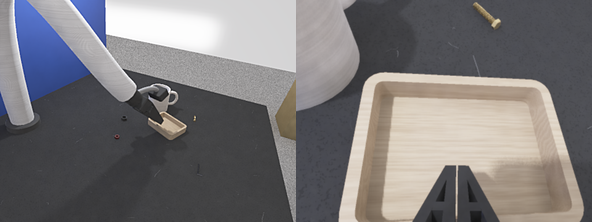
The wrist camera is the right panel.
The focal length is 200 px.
**Not the pixel distance, the real one: how far is the tray at (458, 133) from the bolt at (487, 16)? Reply in plain English.**
Roughly 11.2 cm.

**If you stretched a string from the surface at (582, 188) straight to the surface at (361, 40), how long would it be? Reply in plain English.**
Around 18.0 cm.

**How far do you reckon the surface at (389, 41) is from the surface at (573, 110)? Reply in plain English.**
That's roughly 14.8 cm.

**If I'm looking through this camera, how far away is the bolt at (487, 16)? Reply in plain English.**
Roughly 17.4 cm.

**When you look at this photo, can you tell me which of the two, the tray at (458, 133) or the surface at (316, 25), is positioned farther away from the camera that took it? Reply in plain English.**
The tray at (458, 133) sits farther back.

**What is the depth value of the surface at (389, 41)? Reply in plain English.**
Looks like 15.7 cm.

